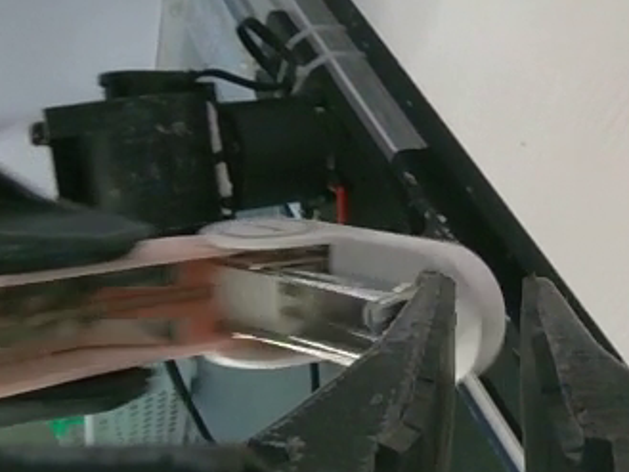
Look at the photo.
Of the surface at (43, 64) and the surface at (555, 46), which sits deeper in the scene? -> the surface at (43, 64)
How far away from the viewer does the surface at (213, 21) sit? -> roughly 0.655 metres
How big is the depth gap between the surface at (12, 79) and the surface at (532, 316)? -> roughly 0.652 metres
How far into the scene is the surface at (522, 125), counting from the camera? -> roughly 0.347 metres
camera to the surface at (406, 41) distance pls -> roughly 0.420 metres
Measure the straight-line distance from the surface at (555, 46) to the surface at (406, 41). -> roughly 0.115 metres
